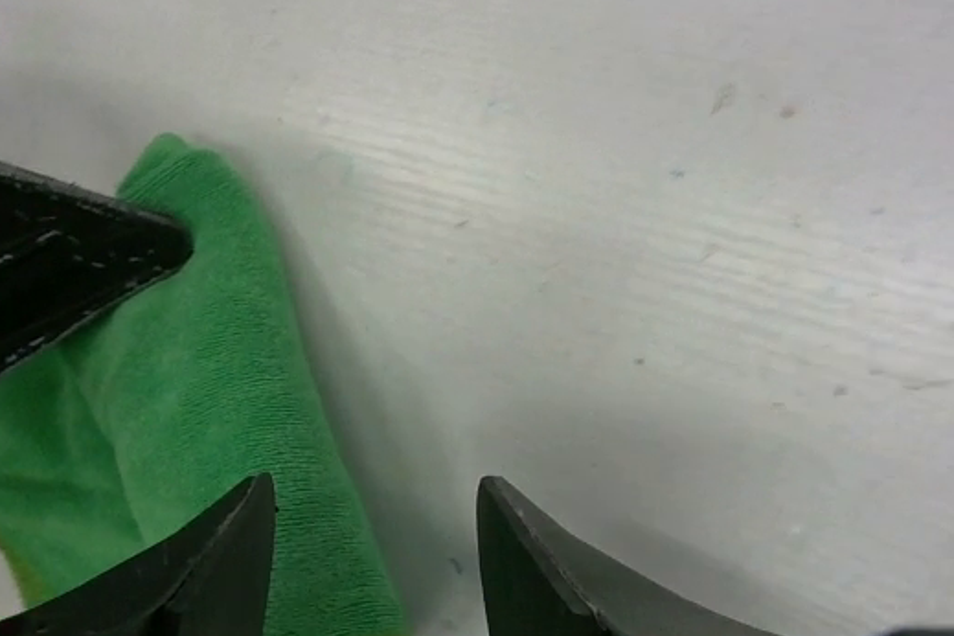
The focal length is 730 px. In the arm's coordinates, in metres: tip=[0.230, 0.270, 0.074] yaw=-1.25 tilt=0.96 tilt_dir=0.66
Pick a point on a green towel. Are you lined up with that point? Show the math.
Green towel: pixel (90, 451)
Going straight down, the gripper lands at: (470, 471)
Error right in the image ~ -0.118 m
Error up in the image ~ 0.003 m
Image right, in the arm's axes = (cos(yaw), sin(yaw)) = (cos(-1.25), sin(-1.25)) = (0.315, -0.949)
Image up, in the arm's axes = (-sin(yaw), cos(yaw)) = (0.949, 0.315)
Move = error right * image right + error up * image up = -0.118 * (0.315, -0.949) + 0.003 * (0.949, 0.315) = (-0.034, 0.113) m
New position = tip + move = (0.230, 0.270) + (-0.034, 0.113) = (0.196, 0.383) m
Distance to move = sqrt((-0.034)**2 + 0.113**2) = 0.118 m
Lined up (within 0.02 m)? 0.118 >= 0.02, so no
